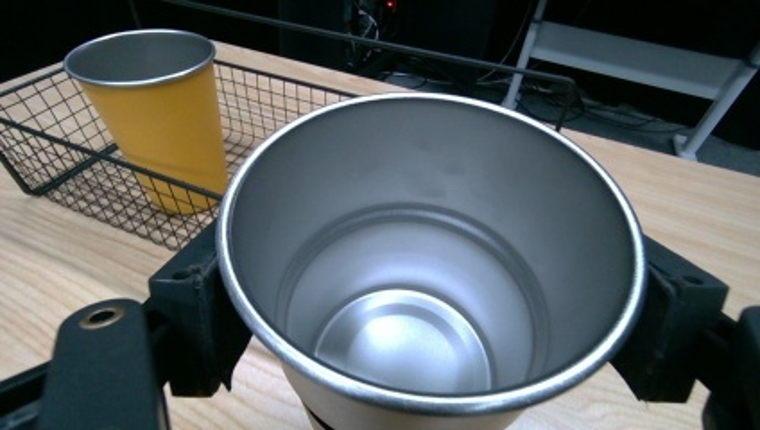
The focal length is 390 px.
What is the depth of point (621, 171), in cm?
38.0
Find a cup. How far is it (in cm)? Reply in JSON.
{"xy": [431, 260], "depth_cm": 12.4}
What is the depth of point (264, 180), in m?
0.083
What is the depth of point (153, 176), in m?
0.212
